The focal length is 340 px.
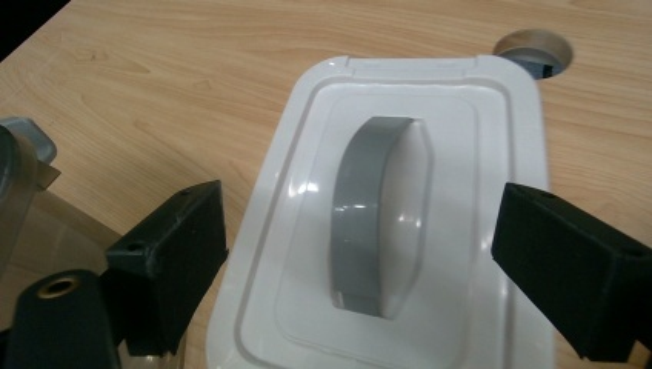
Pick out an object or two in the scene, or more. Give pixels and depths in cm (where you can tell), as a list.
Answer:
- grey arched handle [377, 216]: 15.6 cm
- white lid [415, 123]

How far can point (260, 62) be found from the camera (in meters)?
0.30

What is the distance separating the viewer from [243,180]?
0.787 ft

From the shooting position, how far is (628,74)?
8.27 inches

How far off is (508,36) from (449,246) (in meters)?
0.17

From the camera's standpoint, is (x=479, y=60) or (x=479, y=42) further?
(x=479, y=42)

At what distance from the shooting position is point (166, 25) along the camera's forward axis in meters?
0.36

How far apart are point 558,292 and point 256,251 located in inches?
6.29

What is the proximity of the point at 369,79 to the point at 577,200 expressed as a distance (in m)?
0.15

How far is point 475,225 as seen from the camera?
18.8 centimetres

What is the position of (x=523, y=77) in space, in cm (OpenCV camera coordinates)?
(12.7, -6.8, 21.2)

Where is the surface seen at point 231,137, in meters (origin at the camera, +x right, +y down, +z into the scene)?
(-0.074, -0.036, 0.262)

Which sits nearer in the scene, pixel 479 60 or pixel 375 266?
pixel 375 266

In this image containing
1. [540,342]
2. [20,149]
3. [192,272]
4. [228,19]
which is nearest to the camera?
[192,272]

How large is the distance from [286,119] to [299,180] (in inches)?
1.98

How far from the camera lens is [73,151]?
0.30 m

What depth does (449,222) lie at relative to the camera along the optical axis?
193mm

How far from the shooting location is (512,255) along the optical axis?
87 mm
